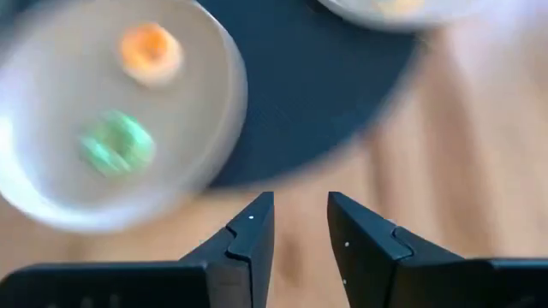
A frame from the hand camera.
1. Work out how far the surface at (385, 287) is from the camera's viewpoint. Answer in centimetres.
6.2 centimetres
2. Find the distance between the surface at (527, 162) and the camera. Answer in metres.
0.207 metres
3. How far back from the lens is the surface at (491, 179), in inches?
8.1 inches
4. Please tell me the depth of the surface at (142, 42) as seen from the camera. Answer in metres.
0.216 metres
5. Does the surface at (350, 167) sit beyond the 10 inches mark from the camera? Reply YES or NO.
NO
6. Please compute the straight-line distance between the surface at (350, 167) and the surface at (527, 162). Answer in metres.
0.132 metres
